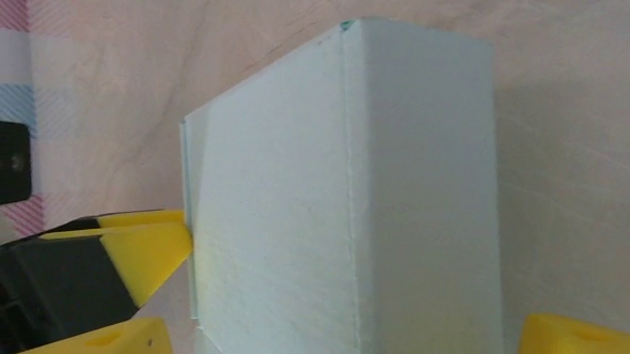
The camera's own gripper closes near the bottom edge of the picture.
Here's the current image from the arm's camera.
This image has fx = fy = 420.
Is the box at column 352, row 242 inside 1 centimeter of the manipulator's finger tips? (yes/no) no
